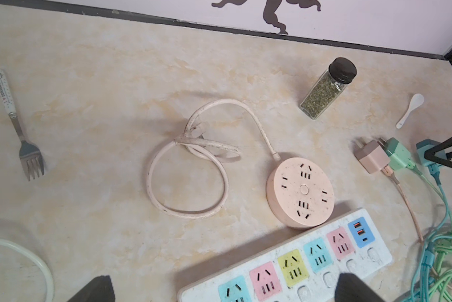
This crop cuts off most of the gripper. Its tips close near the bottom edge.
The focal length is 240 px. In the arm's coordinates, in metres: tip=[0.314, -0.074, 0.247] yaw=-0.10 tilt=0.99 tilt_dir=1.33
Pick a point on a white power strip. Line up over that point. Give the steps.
White power strip: at (278, 283)
Spot straight below the gripper: (181, 295)
Error right in the image ≈ 0.118 m
Error up in the image ≈ 0.012 m
Image right, in the arm's axes = (cos(yaw), sin(yaw)) = (cos(-0.10), sin(-0.10)) = (0.995, -0.100)
Image up, in the arm's axes = (-sin(yaw), cos(yaw)) = (0.100, 0.995)
Move = error right × image right + error up × image up = 0.118 × (0.995, -0.100) + 0.012 × (0.100, 0.995) = (0.119, 0.000) m
New position = tip + move = (0.314, -0.074) + (0.119, 0.000) = (0.433, -0.074) m
Distance to move = √(0.119² + 0.000²) = 0.119 m
Lined up to begin with (within 0.02 m)? 0.119 ≥ 0.02, so no
